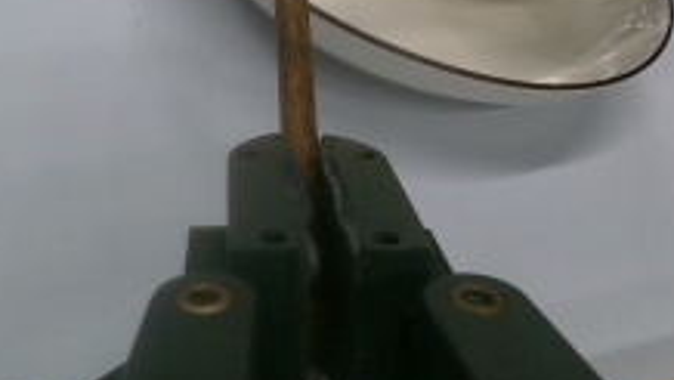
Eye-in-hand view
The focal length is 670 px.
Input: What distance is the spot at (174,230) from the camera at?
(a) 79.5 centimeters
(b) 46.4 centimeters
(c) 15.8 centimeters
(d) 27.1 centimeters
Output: (c)
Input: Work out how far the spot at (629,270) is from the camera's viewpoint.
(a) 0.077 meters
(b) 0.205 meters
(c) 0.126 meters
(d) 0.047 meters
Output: (b)
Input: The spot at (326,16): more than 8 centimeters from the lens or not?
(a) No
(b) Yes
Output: (b)
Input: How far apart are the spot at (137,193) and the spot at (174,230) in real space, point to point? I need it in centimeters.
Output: 1.3 centimeters
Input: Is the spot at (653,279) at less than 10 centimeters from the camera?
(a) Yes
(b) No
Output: (b)
